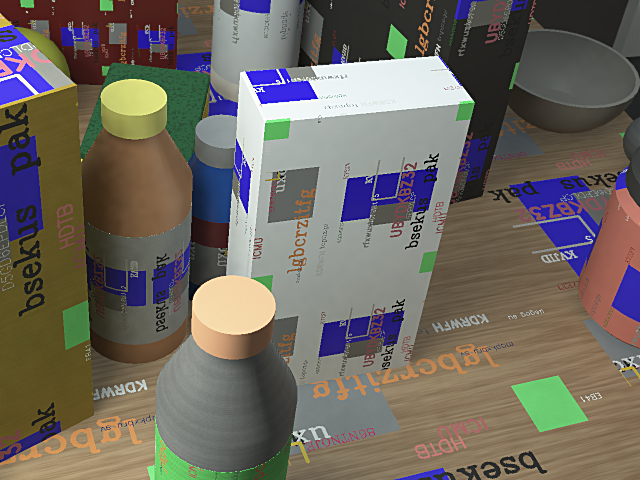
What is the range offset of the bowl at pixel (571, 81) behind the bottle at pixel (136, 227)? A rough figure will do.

Approx. 0.31m.

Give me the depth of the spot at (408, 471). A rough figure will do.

Approx. 0.51m.

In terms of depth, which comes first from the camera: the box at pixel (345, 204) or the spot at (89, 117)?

The box at pixel (345, 204).

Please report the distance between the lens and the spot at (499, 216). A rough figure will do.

Approx. 0.67m.

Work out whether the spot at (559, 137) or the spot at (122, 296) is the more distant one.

The spot at (559, 137).

